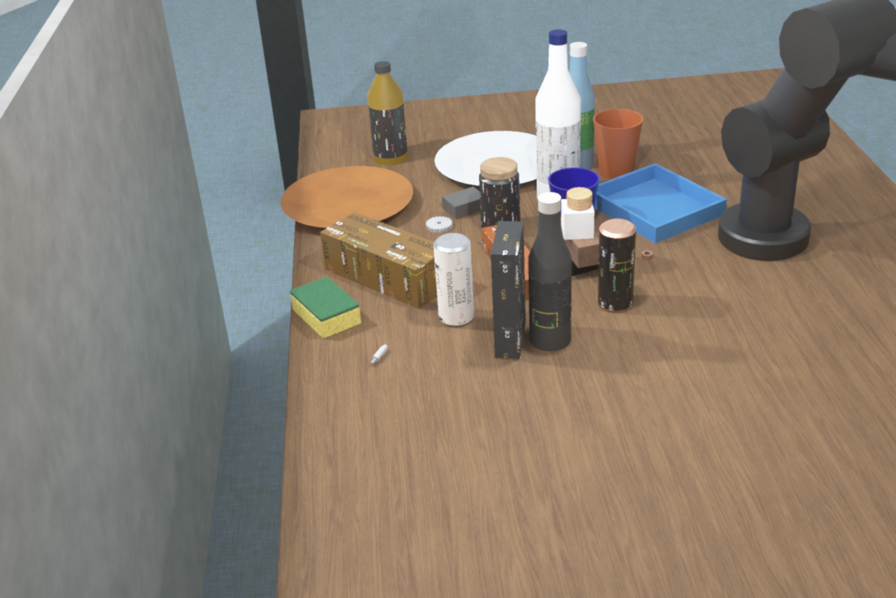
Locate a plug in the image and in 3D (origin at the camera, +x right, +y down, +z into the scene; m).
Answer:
(379, 354), at (-0.097, 0.079, 1.579)

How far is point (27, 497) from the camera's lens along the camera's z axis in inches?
46.38

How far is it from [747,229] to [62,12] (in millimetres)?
1076

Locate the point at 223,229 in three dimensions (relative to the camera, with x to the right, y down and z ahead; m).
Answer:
(-0.659, -0.205, 3.248)

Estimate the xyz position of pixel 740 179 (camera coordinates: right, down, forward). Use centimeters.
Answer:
(52.5, -21.5, 198.8)

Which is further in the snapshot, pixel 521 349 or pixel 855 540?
pixel 521 349

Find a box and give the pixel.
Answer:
(381, 258)

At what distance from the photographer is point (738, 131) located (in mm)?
1687

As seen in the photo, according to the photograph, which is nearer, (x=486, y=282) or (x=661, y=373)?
(x=661, y=373)

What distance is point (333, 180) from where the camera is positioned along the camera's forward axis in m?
2.050

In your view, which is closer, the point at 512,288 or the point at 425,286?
the point at 512,288

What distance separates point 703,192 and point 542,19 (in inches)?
114.37

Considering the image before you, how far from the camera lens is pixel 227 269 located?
120.09 inches

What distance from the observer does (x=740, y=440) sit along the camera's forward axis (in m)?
1.396

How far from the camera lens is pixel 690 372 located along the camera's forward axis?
151.8cm

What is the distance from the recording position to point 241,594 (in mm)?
2053

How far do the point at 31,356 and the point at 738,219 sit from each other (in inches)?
43.49

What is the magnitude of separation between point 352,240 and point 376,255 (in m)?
0.062

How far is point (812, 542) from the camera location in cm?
124.4
